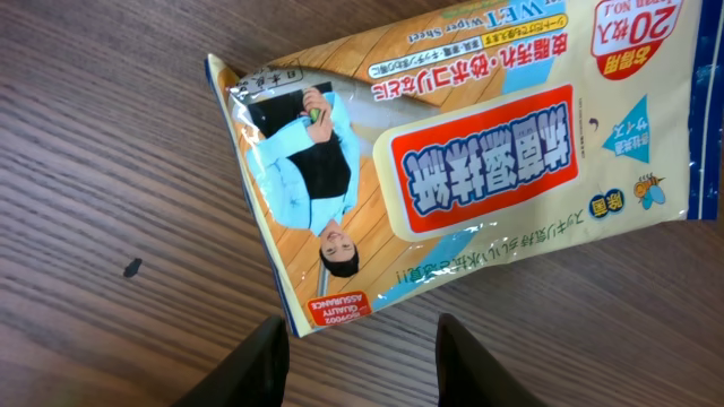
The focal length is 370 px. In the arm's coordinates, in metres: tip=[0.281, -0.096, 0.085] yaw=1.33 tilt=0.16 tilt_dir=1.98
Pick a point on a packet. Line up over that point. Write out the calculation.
Packet: pixel (487, 135)
Spot straight below the gripper: (342, 231)
Gap right in the image ≈ 0.059 m
Gap up in the image ≈ 0.039 m
Image right, in the arm's axes = (cos(yaw), sin(yaw)) = (cos(1.33), sin(1.33)) = (0.238, 0.971)
Image up, in the arm's axes = (-sin(yaw), cos(yaw)) = (-0.971, 0.238)
Move = gap right × image right + gap up × image up = 0.059 × (0.238, 0.971) + 0.039 × (-0.971, 0.238) = (-0.024, 0.067) m
New position = tip + move = (0.281, -0.096) + (-0.024, 0.067) = (0.257, -0.029) m
Distance to move = √((-0.024)² + 0.067²) = 0.071 m
Lined up already (within 0.02 m)? 0.071 ≥ 0.02, so no
